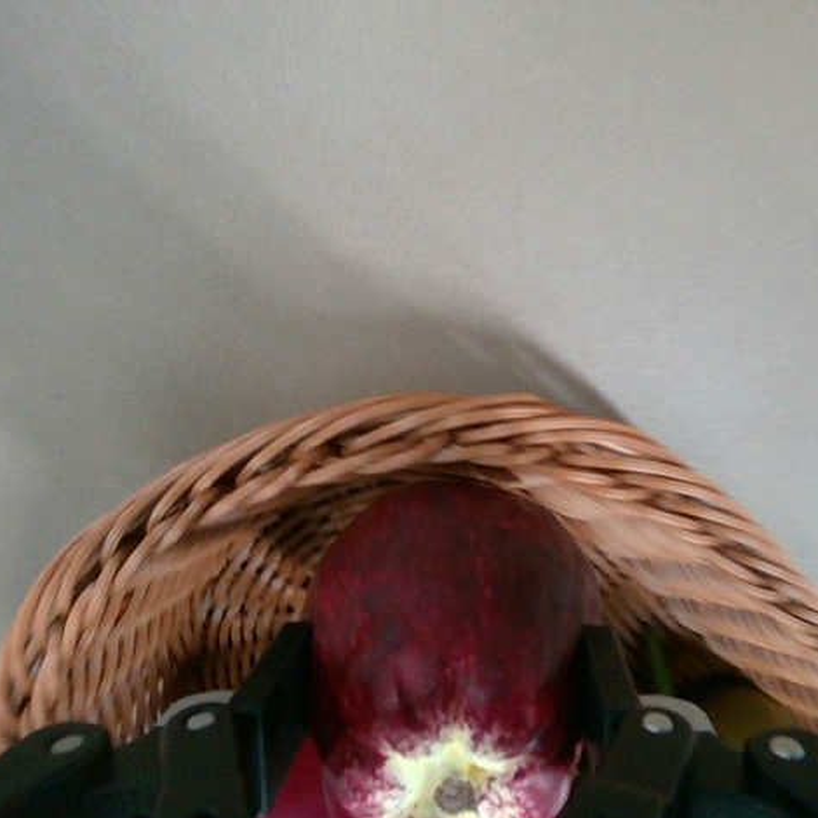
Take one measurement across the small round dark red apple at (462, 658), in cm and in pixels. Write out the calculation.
Physical span ≈ 5.2 cm
Edges: (314, 658), (571, 658)
Apparent span = 571 - 314 = 257 px
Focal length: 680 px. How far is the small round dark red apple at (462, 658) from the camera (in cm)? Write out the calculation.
Depth = focal length × physical span / apparent span = 680 × 5.2 / 257 = 13.8 cm
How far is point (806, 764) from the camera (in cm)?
10.0
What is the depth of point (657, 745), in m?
0.11
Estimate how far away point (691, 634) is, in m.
0.25
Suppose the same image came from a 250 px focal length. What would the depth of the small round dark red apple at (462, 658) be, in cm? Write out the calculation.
Depth = focal length × physical span / apparent span = 250 × 5.2 / 257 = 5.1 cm
